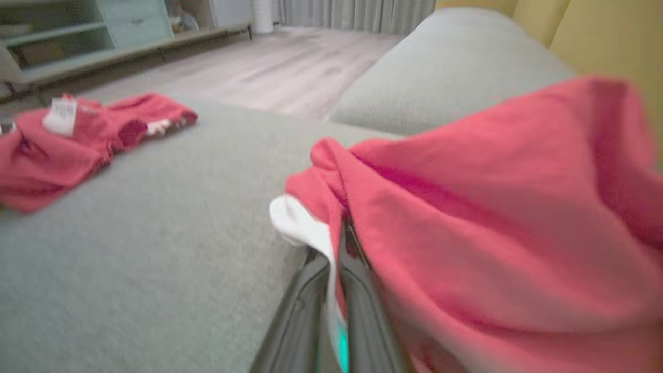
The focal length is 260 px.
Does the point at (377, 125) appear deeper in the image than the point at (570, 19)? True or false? False.
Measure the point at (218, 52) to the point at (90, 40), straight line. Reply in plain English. It's about 891 millimetres.
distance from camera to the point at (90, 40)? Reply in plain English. Looks like 1555 millimetres.
